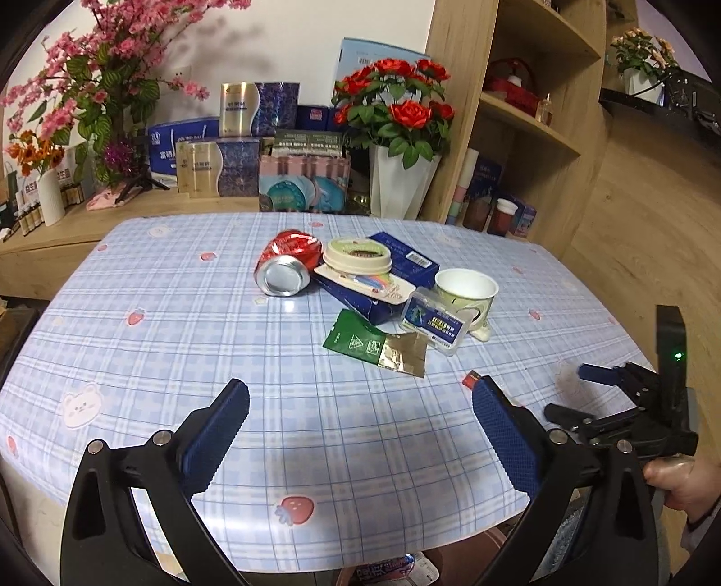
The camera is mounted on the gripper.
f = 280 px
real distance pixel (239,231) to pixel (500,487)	543 millimetres.
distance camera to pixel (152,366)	227 millimetres.
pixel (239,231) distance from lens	470 millimetres.
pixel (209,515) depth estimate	139 millimetres.
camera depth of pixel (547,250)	757 millimetres.
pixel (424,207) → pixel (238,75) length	738 millimetres.
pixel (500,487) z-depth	190 millimetres.
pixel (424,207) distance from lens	717 millimetres.
